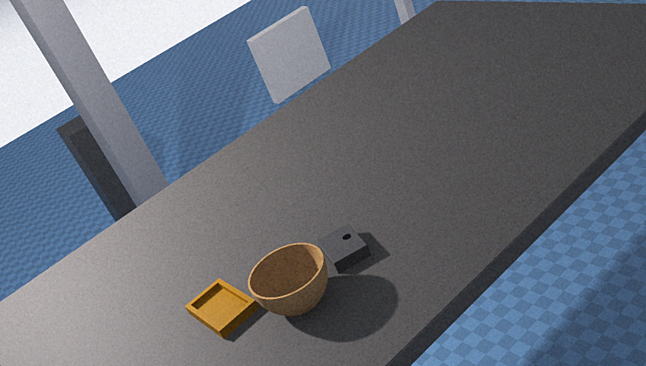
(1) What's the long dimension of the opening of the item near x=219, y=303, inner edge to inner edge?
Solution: About 3.2 inches
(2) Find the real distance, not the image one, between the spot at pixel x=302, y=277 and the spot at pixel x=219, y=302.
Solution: About 4.9 inches
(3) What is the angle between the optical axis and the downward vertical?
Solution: About 60 deg
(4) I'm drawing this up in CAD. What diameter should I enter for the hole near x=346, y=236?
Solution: About 0.5 inches
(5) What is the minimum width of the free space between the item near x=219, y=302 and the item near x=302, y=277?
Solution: About 0.7 inches
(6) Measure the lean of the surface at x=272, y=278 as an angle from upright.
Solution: About 24 deg
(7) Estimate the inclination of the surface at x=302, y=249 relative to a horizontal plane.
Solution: About 86 deg
